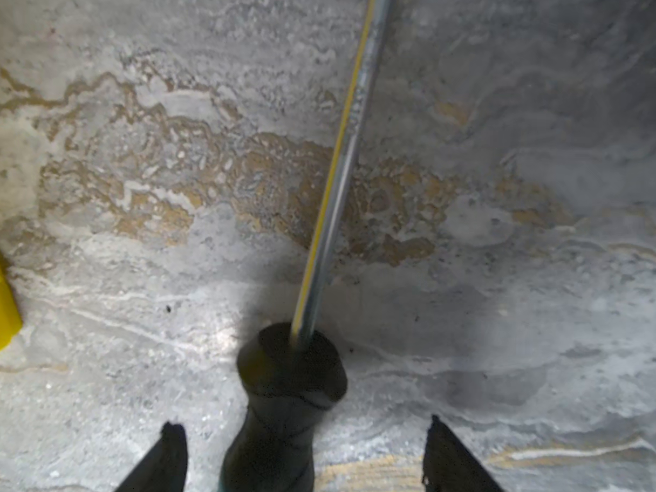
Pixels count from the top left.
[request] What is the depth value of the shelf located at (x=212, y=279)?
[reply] Shelf not found.
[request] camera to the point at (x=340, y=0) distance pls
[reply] 8.7 cm.
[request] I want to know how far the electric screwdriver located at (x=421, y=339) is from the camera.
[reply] Not in the image.
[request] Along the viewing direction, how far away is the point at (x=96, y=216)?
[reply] 10.7 cm.
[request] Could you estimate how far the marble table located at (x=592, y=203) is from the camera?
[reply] 9.3 cm.
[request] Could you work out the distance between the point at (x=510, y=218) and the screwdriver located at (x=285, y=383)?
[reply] 7.0 cm.
